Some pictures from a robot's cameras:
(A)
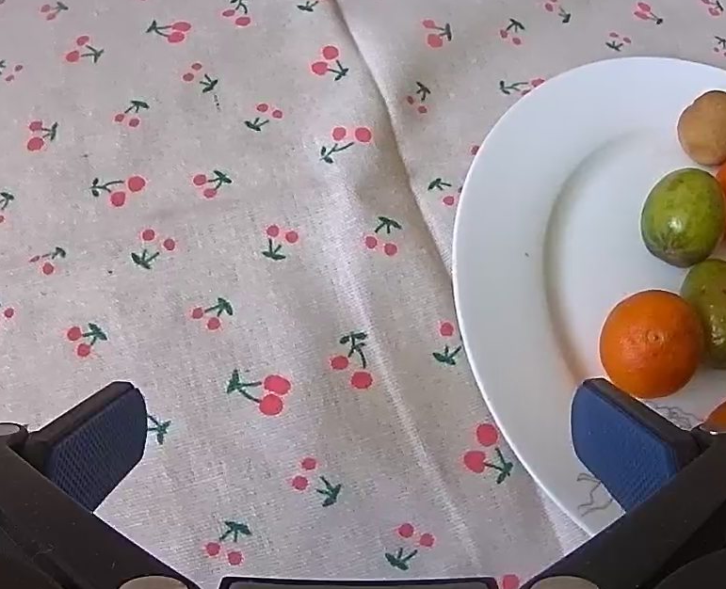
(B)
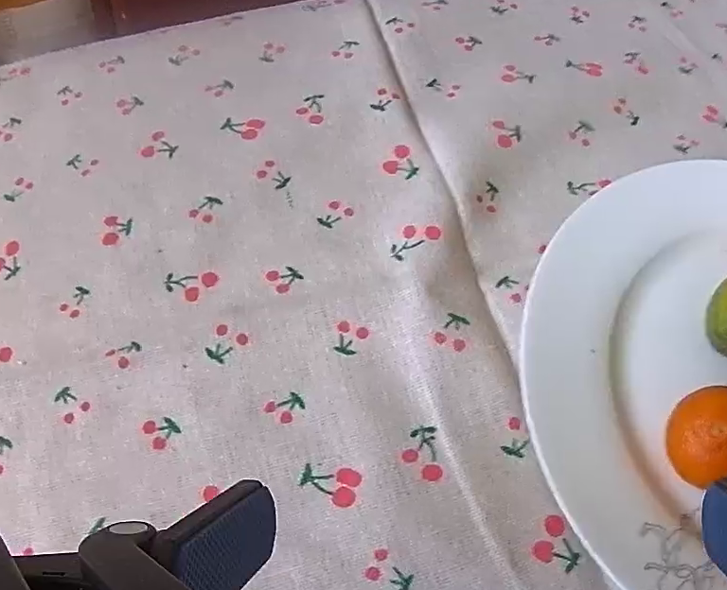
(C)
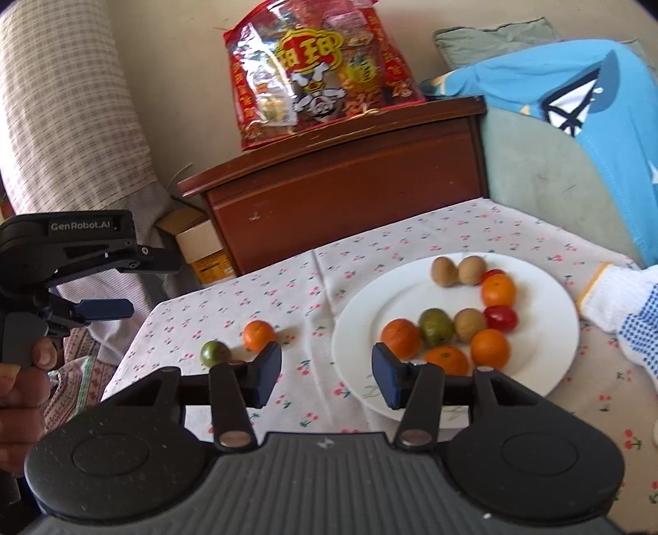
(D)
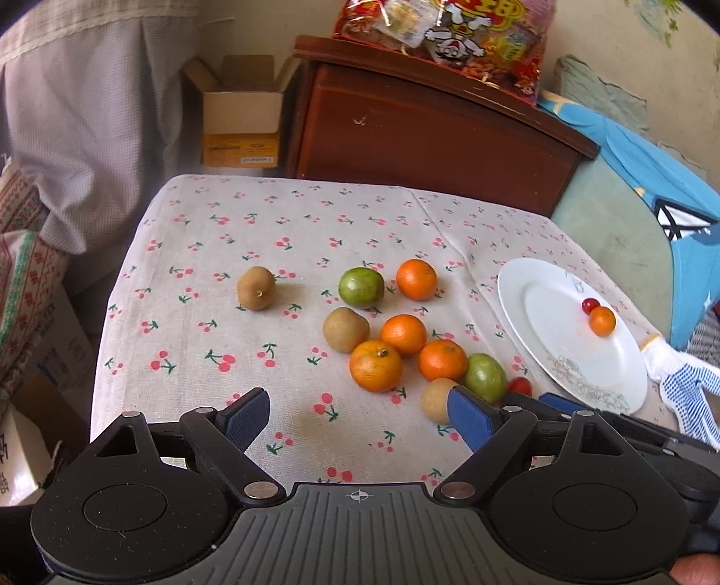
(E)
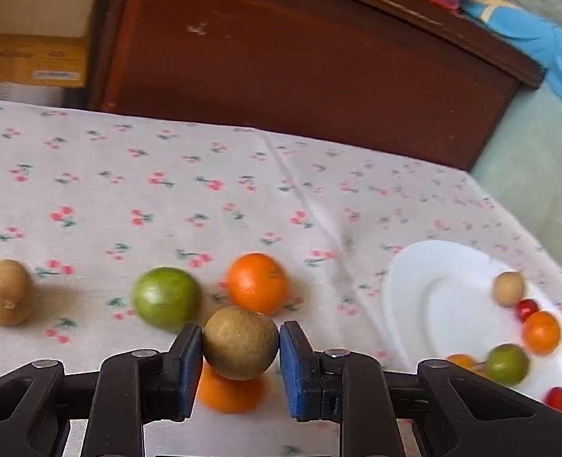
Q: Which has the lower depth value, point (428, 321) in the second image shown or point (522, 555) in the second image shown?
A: Point (522, 555) in the second image shown.
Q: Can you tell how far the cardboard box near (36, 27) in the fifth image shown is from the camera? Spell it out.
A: Sixteen inches.
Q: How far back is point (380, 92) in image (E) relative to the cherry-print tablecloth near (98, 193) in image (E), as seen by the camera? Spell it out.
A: Seven inches.
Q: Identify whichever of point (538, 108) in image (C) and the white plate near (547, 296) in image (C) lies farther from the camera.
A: Point (538, 108) in image (C).
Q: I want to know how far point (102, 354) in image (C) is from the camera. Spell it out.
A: Nineteen inches.
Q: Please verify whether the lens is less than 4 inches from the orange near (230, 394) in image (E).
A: No.
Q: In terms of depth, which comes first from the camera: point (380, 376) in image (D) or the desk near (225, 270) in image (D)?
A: Point (380, 376) in image (D).
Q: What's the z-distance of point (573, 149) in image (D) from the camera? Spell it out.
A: Seventeen inches.
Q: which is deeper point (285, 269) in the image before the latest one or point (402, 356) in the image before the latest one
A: Point (285, 269) in the image before the latest one.
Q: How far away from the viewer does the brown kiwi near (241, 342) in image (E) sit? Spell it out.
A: Six inches.
